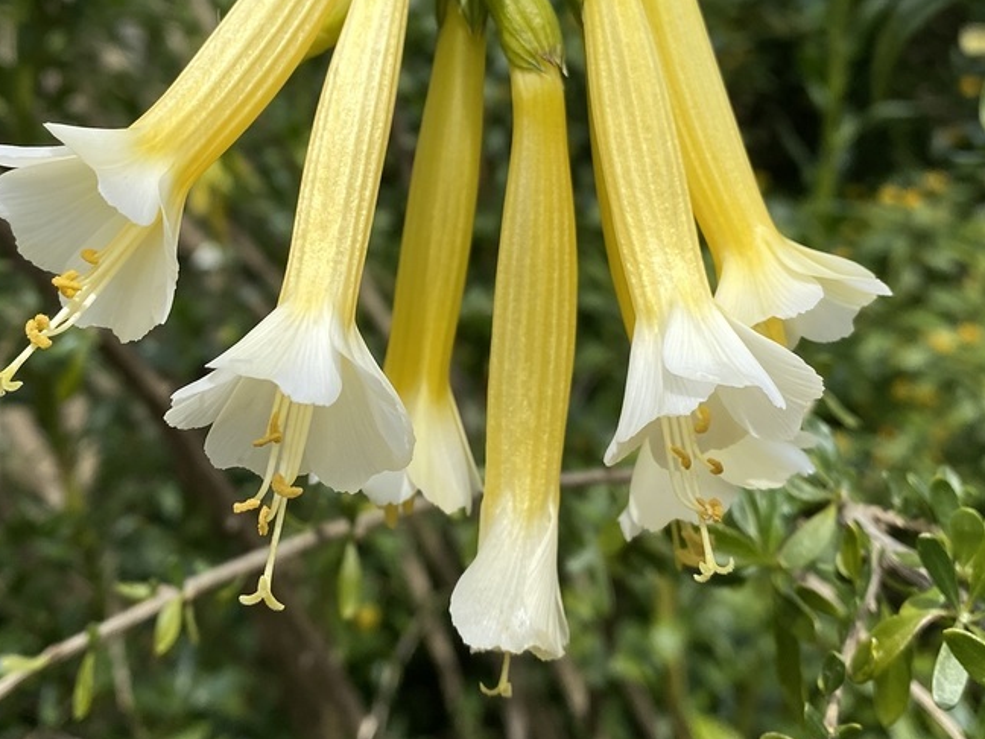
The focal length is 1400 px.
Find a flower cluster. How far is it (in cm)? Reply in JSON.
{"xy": [639, 155], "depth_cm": 15.4}
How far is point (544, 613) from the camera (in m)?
0.151
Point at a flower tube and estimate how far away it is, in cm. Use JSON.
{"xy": [313, 320], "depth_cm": 14.9}
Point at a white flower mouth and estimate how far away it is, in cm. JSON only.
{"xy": [295, 415], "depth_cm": 15.9}
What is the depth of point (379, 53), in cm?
15.5
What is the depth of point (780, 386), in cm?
15.0
